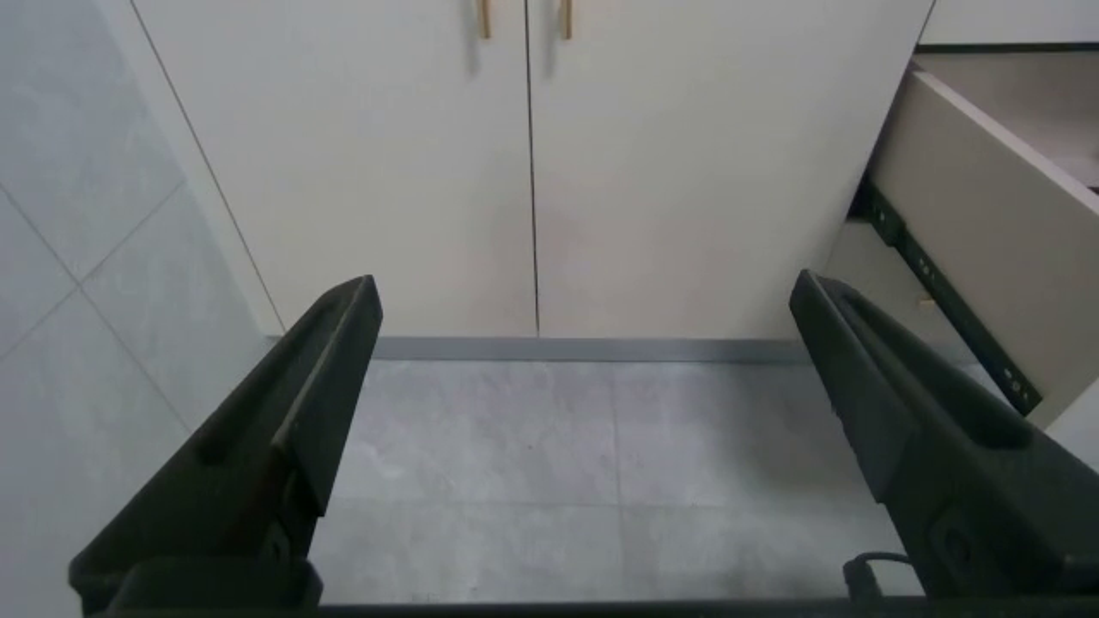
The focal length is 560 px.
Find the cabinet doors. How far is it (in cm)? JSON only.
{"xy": [514, 139], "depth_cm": 67.6}
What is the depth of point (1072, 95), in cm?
63.6
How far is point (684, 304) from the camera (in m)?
0.872
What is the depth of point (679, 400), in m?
0.968
